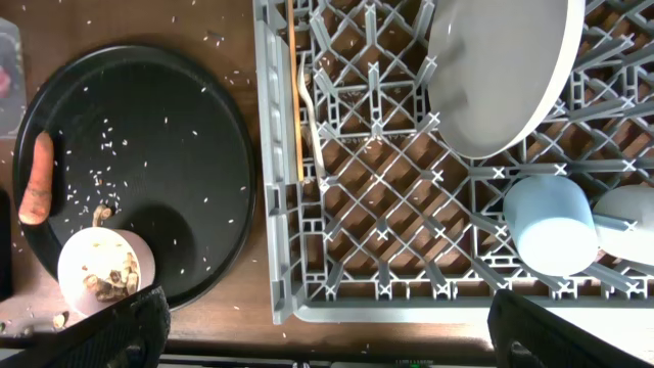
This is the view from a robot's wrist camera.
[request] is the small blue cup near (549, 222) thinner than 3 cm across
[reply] nope
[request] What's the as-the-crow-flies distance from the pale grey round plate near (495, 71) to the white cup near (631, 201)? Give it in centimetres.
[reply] 18.9 cm
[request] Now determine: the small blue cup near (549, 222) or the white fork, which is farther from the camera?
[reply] the white fork
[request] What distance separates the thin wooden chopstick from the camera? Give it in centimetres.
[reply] 39.4 cm
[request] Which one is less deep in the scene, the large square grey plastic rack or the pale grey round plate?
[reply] the pale grey round plate
